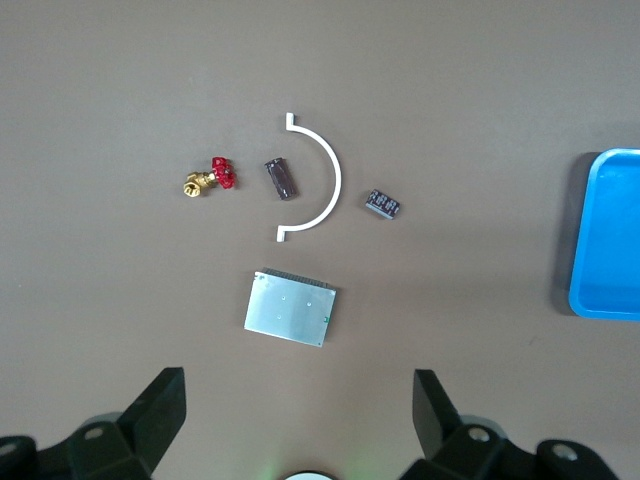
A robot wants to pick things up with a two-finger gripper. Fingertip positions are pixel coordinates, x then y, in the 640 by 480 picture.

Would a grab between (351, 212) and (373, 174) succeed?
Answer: No

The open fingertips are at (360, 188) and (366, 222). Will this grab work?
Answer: No

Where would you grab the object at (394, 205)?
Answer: [[373, 217], [389, 190]]

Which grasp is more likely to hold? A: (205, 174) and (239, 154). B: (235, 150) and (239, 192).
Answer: A

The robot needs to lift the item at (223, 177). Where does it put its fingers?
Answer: [[219, 144], [231, 201]]

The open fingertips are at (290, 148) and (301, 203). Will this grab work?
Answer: No

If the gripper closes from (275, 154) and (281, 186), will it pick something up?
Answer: No

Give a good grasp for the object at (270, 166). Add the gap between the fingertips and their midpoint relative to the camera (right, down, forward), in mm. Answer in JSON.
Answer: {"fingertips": [[269, 184], [295, 173]], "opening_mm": 47, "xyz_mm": [-65, -104, 616]}

